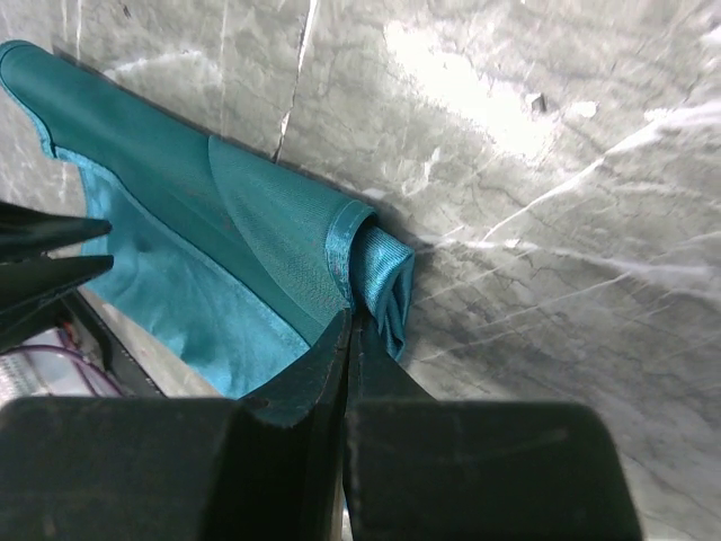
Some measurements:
viewer distance to the spot at (684, 115) = 8.4 cm
true distance the spot at (594, 70) to the spot at (269, 192) = 10.0 cm
camera range to the spot at (383, 185) = 13.6 cm
closer one (the spot at (594, 70), the spot at (50, 140)) = The spot at (594, 70)
greater camera distance (the spot at (269, 192), the spot at (101, 260)) = The spot at (101, 260)
the spot at (227, 19) depth (from camera) = 14.7 cm
direct distance the spot at (50, 140)–the spot at (101, 260) = 7.3 cm
